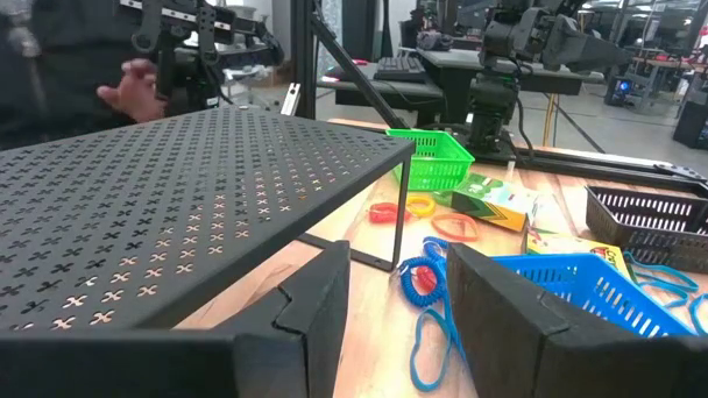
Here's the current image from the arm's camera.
- Say whether the black tray at 666,239 is left of the gripper.
1. No
2. Yes
- 1. No
- How much do the fingers need to go left or right to get in line with the green tray at 440,160?
1. left by 9.1 cm
2. right by 9.1 cm
- 2. right by 9.1 cm
- Along the gripper's pointing direction, how far is the fingertip plane from the black tray at 666,239?
1. 56.4 cm
2. 121.0 cm
3. 12.2 cm
4. 26.3 cm
- 4. 26.3 cm
- how far is the green tray at 440,160 in front of gripper along the direction its pointing
1. 63.0 cm
2. 42.9 cm
- 2. 42.9 cm
